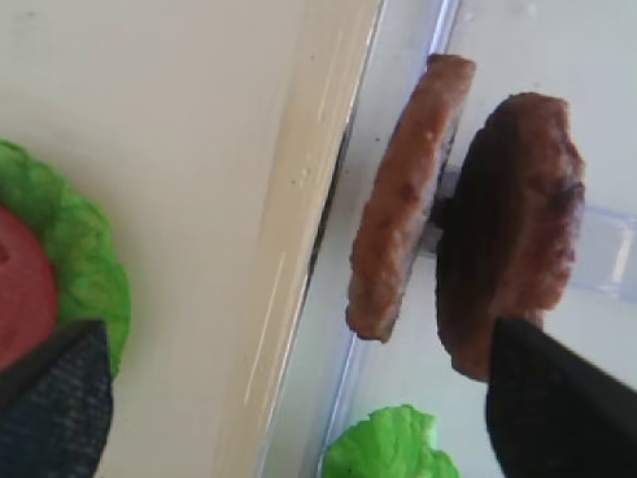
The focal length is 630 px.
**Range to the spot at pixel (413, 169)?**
Around 16.1 cm

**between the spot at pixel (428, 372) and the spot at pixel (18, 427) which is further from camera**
The spot at pixel (428, 372)

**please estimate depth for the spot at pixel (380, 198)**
Around 16.4 cm

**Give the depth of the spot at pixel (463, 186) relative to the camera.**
Around 23.2 cm

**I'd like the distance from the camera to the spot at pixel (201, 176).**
Around 25.1 cm

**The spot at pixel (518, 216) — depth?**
Around 16.7 cm

